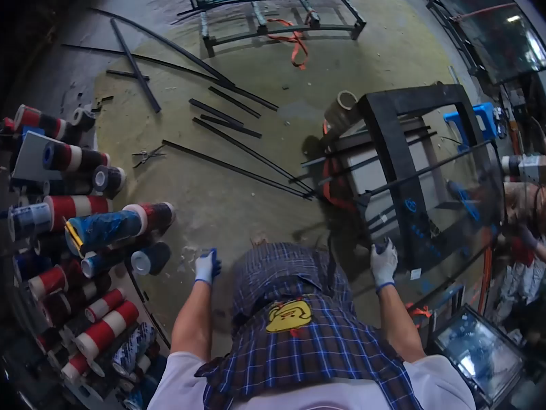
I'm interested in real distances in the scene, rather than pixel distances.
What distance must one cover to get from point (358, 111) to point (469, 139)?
703 mm

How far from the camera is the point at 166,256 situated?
51.16 inches

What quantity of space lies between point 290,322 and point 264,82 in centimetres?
146.6

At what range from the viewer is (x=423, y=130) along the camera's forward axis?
3.651 ft

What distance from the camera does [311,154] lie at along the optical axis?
130.6cm

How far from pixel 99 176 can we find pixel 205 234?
2.878 feet

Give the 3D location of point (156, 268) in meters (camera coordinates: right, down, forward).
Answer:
(-0.834, 0.444, 1.289)

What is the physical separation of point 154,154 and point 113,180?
354mm

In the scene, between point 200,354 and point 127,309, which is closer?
point 200,354

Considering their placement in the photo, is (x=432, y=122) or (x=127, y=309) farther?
(x=432, y=122)

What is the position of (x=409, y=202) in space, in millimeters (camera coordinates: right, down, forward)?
(470, -11, 615)

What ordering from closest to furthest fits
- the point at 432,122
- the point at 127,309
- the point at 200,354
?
the point at 200,354 < the point at 127,309 < the point at 432,122

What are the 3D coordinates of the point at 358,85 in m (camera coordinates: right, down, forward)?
(0.649, -0.935, 1.349)

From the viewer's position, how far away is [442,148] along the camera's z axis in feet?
4.376

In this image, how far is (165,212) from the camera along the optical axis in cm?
123.8

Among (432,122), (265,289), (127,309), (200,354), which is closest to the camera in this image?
(200,354)

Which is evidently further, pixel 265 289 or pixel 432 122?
pixel 432 122

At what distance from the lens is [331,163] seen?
4.085 ft

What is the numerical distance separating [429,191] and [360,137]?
2.028 ft

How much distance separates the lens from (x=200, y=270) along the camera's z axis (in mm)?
583

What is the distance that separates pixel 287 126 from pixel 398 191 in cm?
87.1

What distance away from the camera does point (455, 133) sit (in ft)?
4.465

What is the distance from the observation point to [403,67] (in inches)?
50.38
